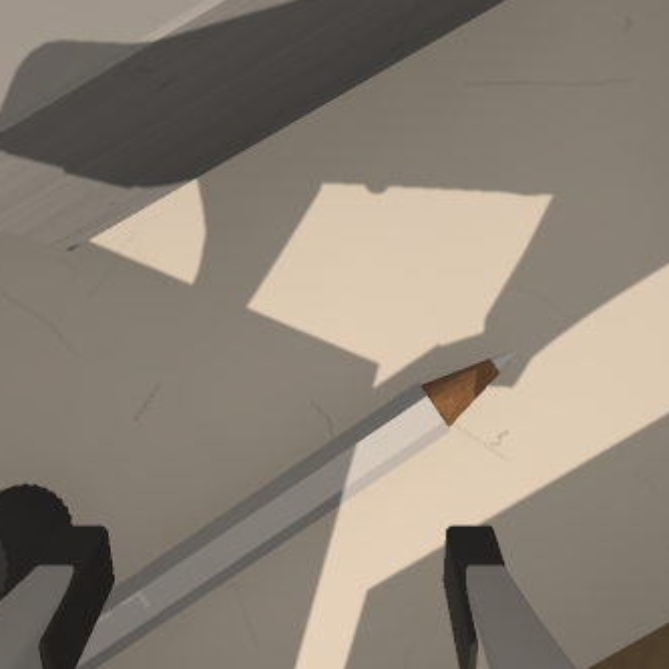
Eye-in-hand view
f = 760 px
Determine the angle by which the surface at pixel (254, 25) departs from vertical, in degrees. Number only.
0

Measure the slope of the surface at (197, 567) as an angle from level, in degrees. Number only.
1

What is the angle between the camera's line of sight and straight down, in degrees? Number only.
5

